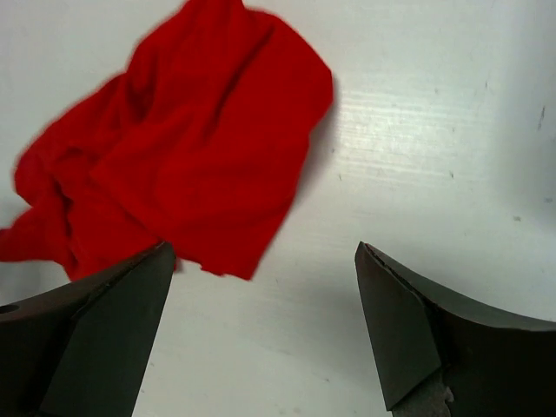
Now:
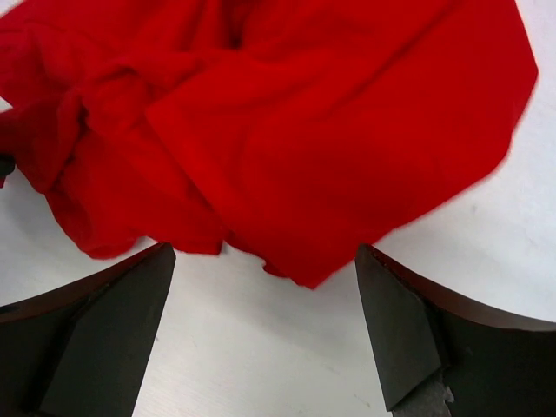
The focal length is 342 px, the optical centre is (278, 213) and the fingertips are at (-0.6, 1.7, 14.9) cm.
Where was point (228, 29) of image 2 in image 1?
[136, 111]
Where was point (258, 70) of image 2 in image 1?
[155, 127]
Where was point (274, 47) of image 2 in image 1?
[159, 110]
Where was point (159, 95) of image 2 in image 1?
[98, 161]
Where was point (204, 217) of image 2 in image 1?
[146, 236]
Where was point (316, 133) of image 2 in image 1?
[201, 155]
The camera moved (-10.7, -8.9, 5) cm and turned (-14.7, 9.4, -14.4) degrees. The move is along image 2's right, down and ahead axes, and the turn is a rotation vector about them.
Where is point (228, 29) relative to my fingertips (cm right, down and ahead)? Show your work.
Same point in image 1: (136, 111)
Lens distortion: small
Corrected for the turn = (136, 111) rotated by (14.7, -9.4, 14.4) degrees = (89, -60)
Parallax in x = 89 − 228 = -139 px
Pixels from centre = 89 − 278 = -189 px
Depth = (focal length × move right − pixels from centre × move ahead) / parallax = (342 × (-10.7) − (-189) × 5) / (-139) = (-3659.4 − (-945)) / (-139) = -2714.4 / (-139) = 19.5 cm
Right of the camera ≈ -2.9 cm
Down from the camera ≈ -10.6 cm
Offset = (right, down, depth) − fingertips = (-2.9, -10.6, 19.5) − (-0.6, 1.7, 14.9) = (-2.3, -12.3, 4.6) cm
Between the fingers? no
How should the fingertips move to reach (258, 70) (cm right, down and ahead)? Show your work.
Same point in image 1: (155, 127)
Lens distortion: small
Corrected for the turn = (155, 127) rotated by (14.7, -9.4, 14.4) degrees = (111, -29)
Parallax in x = 111 − 258 = -147 px
Pixels from centre = 111 − 278 = -167 px
Depth = (focal length × move right − pixels from centre × move ahead) / parallax = (342 × (-10.7) − (-167) × 5) / (-147) = (-3659.4 − (-835)) / (-147) = -2824.4 / (-147) = 19.2 cm
Right of the camera = (x − centre x) × depth / focal length = (258 − 278) × 19.2 / 342 = -1.1 cm
Down from the camera = (y − centre y) × depth / focal length = (70 − 213) × 19.2 / 342 = -8.0 cm
Offset = (right, down, depth) − fingertips = (-1.1, -8.0, 19.2) − (-0.6, 1.7, 14.9) = (-0.5, -9.7, 4.3) cm
Between the fingers? no
